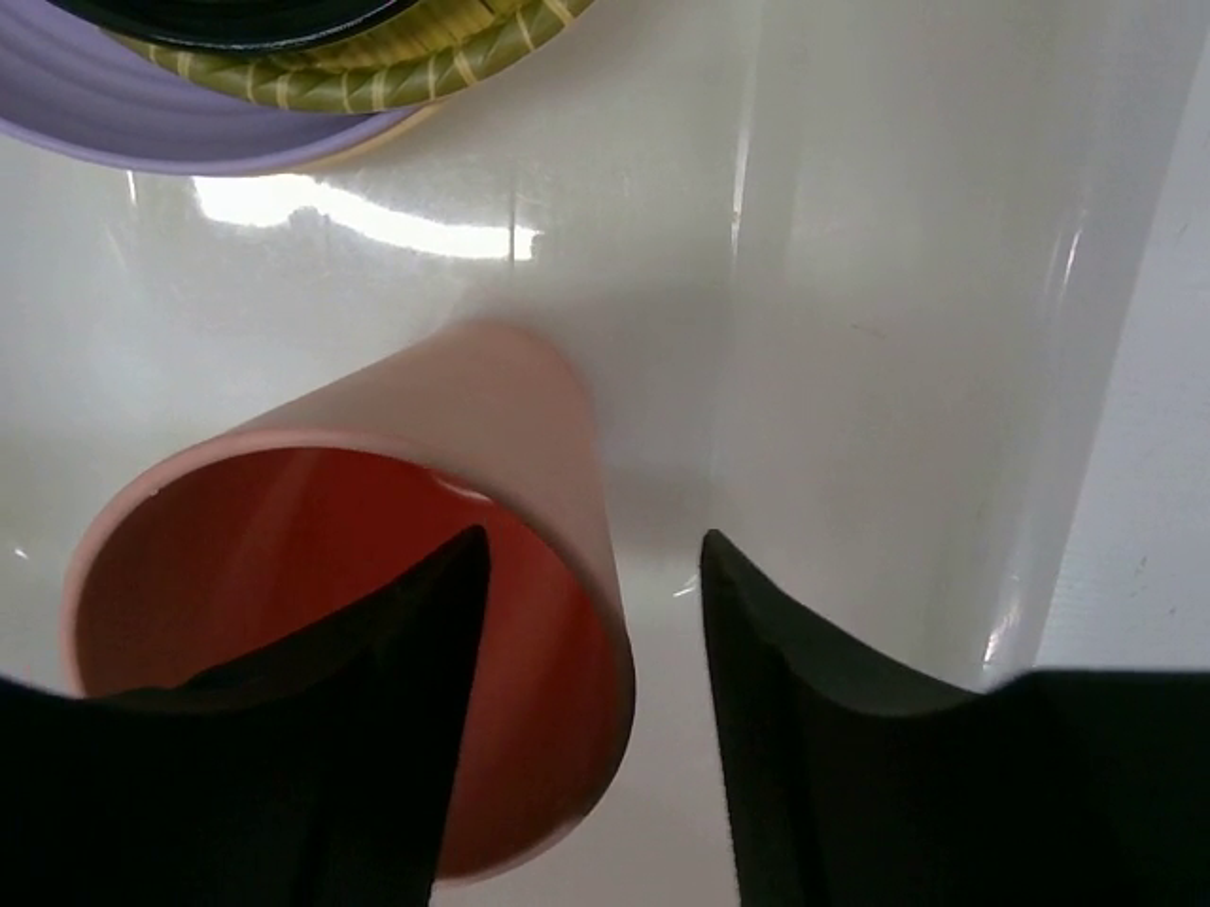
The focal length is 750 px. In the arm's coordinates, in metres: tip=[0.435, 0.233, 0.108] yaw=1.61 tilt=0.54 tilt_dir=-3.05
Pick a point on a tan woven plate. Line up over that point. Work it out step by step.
Tan woven plate: pixel (443, 46)
Where the gripper would land: (614, 418)
Error right in the image ≈ -0.035 m
Error up in the image ≈ 0.098 m
Image right, in the arm's axes = (cos(yaw), sin(yaw)) = (cos(1.61), sin(1.61)) = (-0.039, 0.999)
Image up, in the arm's axes = (-sin(yaw), cos(yaw)) = (-0.999, -0.039)
Move = error right × image right + error up × image up = -0.035 × (-0.039, 0.999) + 0.098 × (-0.999, -0.039) = (-0.097, -0.039) m
New position = tip + move = (0.435, 0.233) + (-0.097, -0.039) = (0.338, 0.194) m
Distance to move = √((-0.097)² + (-0.039)²) = 0.105 m
Lined up to begin with (within 0.02 m)? 0.105 ≥ 0.02, so no
